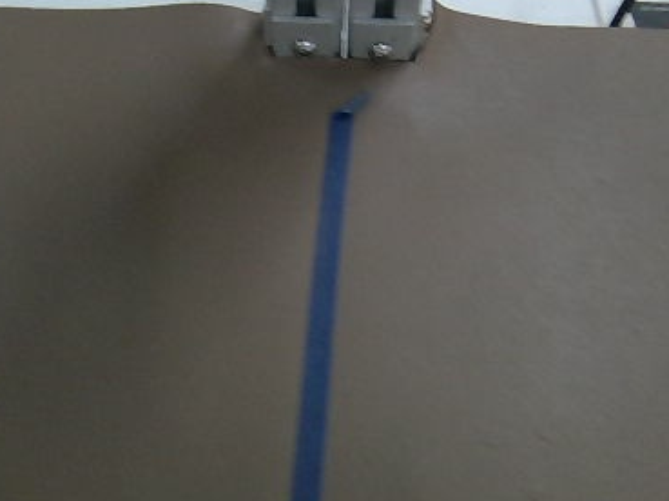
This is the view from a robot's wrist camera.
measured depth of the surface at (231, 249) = 32.2 cm
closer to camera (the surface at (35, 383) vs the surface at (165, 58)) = the surface at (35, 383)
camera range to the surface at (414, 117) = 35.6 cm
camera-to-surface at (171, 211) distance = 33.0 cm
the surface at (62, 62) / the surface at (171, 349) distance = 15.2 cm
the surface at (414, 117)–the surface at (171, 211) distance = 10.9 cm
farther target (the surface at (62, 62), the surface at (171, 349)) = the surface at (62, 62)
